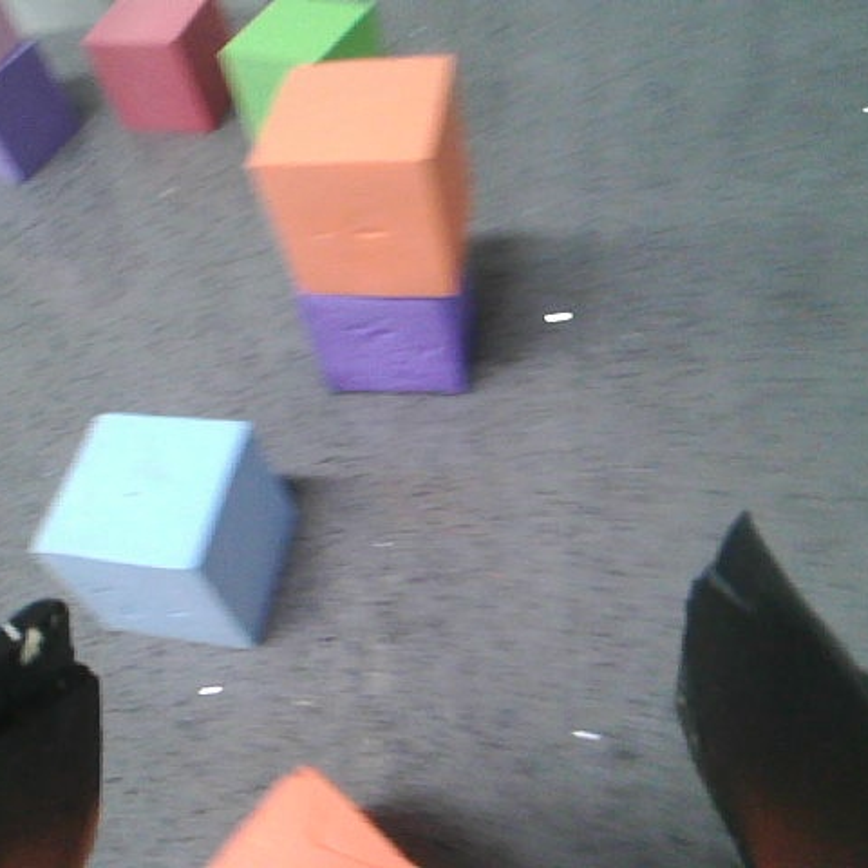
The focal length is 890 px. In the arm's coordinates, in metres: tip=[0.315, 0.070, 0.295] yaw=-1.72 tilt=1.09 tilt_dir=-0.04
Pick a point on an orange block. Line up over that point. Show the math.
Orange block: pixel (358, 161)
Where the gripper would land: below the picture
Error right in the picture ~ -0.015 m
Error up in the picture ~ 0.199 m
Picture right, in the arm's axes = (cos(yaw), sin(yaw)) = (cos(-1.72), sin(-1.72)) = (-0.149, -0.989)
Picture up, in the arm's axes = (-sin(yaw), cos(yaw)) = (0.989, -0.149)
Move = error right * picture right + error up * picture up = -0.015 * (-0.149, -0.989) + 0.199 * (0.989, -0.149) = (0.199, -0.015) m
Goal = tip + move = (0.315, 0.070) + (0.199, -0.015) = (0.514, 0.055) m
Length of the move = sqrt(0.199**2 + (-0.015)**2) = 0.200 m
Lined up before moving (within 0.02 m)? 0.200 >= 0.02, so no
